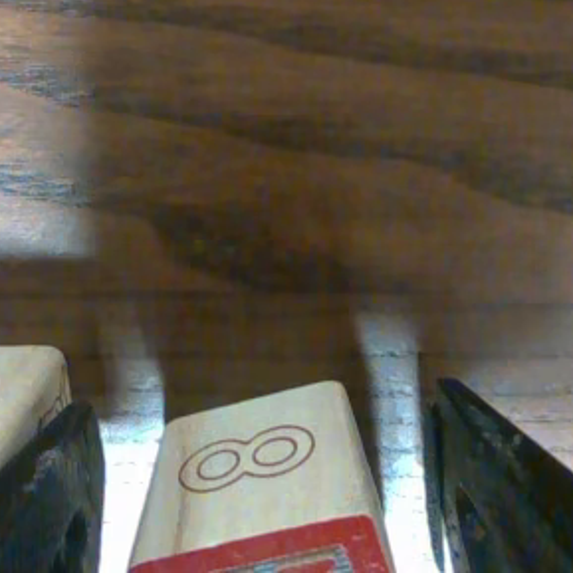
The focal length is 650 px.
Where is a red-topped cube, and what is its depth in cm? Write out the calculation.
Pixel: (254, 484)
Edges: (153, 476), (371, 476)
Size in the image = 371 − 153 = 218 px
Physical size ≈ 2.8 cm
Distance from the camera = focal length × physical size / size in the image = 650 × 2.8 / 218 = 8.3 cm
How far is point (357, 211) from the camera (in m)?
0.09
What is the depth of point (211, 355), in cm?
10.0
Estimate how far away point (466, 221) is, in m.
0.09
